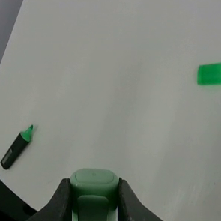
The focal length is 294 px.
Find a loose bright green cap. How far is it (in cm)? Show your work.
Position in the image: (211, 73)
Opposite edges: (212, 63), (212, 84)
Size in pixels = 84 - 63 = 21 px
True size: about 2.7 cm
Distance from the camera = focal length * true size / size in pixels = 294 * 2.7 / 21 = 37.8 cm
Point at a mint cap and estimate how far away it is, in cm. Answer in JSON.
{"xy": [95, 182], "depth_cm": 13.4}
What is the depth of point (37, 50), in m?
0.577
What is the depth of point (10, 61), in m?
0.621
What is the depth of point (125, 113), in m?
0.427
